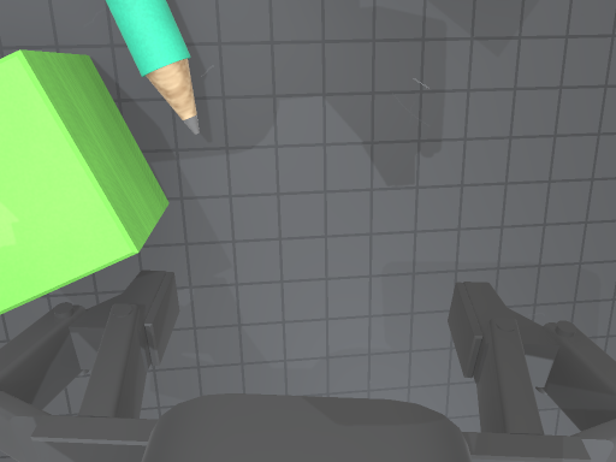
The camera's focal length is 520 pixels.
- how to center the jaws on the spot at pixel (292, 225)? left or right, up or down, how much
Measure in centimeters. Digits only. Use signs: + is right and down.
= (-0.8, -0.3)
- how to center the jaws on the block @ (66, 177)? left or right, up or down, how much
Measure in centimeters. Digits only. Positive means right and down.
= (-5.7, -4.5)
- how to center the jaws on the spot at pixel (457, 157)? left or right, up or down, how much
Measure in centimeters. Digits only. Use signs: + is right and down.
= (4.9, -2.4)
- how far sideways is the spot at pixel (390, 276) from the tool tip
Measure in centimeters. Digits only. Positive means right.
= 2.8
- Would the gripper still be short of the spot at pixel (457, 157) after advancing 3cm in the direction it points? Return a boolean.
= true
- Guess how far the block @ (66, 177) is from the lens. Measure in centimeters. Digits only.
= 11.9
